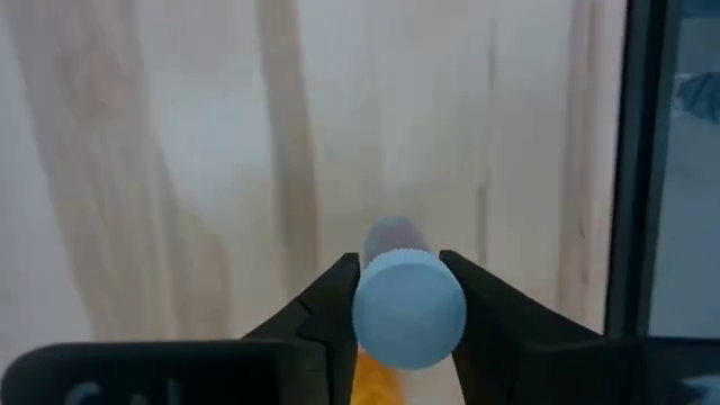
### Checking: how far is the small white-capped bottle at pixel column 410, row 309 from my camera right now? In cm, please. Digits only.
7.6

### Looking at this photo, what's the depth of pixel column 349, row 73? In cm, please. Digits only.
14.1

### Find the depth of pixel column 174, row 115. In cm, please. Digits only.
14.1

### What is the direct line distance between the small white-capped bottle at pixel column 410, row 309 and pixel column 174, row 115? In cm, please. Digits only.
12.0

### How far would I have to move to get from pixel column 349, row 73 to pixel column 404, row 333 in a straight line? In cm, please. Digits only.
10.2

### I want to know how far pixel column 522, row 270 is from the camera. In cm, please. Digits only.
15.8

